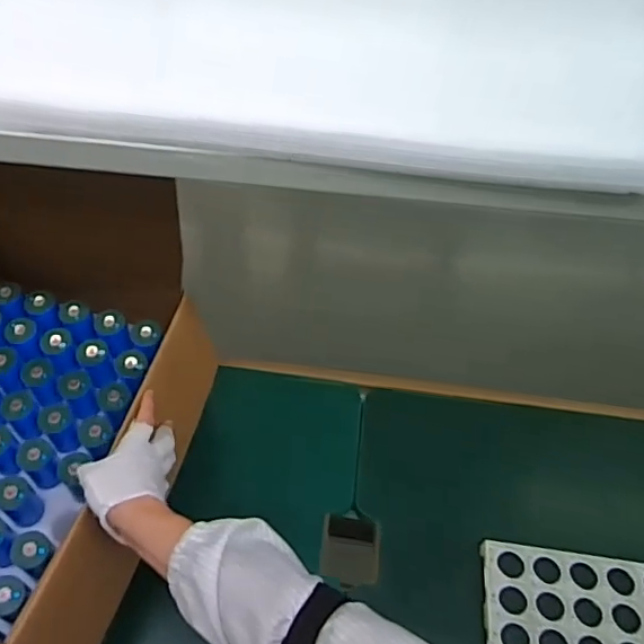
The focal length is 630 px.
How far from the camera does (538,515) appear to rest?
1047mm

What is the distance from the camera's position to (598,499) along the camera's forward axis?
1009 millimetres

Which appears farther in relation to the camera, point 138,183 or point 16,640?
point 138,183

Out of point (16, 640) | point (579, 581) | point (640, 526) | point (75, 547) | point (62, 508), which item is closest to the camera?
point (16, 640)

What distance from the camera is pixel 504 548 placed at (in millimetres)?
823

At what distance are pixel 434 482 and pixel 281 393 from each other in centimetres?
32.1

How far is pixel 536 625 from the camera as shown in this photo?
29.43 inches

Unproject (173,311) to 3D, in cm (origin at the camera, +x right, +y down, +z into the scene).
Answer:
(-18.5, -1.2, 76.7)

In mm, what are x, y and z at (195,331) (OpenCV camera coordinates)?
(-161, 12, 787)

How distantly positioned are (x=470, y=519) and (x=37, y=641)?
746 millimetres

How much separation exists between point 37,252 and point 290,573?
0.565 meters

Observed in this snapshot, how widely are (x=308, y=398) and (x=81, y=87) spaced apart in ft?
2.107

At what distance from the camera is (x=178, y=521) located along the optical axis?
1.790 ft

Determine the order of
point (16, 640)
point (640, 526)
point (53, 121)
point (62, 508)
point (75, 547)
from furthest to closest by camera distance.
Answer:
point (640, 526) → point (62, 508) → point (75, 547) → point (16, 640) → point (53, 121)

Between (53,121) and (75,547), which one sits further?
(75,547)

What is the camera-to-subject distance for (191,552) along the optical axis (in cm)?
50.2

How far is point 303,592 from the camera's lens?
46.3 cm

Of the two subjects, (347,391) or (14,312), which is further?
(347,391)

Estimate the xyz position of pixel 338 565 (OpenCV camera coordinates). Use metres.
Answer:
(0.020, 0.312, 0.797)

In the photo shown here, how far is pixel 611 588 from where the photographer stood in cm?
78.0

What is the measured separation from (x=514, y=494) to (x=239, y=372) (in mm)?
502

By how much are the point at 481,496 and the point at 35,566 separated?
2.441 ft

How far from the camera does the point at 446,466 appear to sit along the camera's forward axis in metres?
1.122
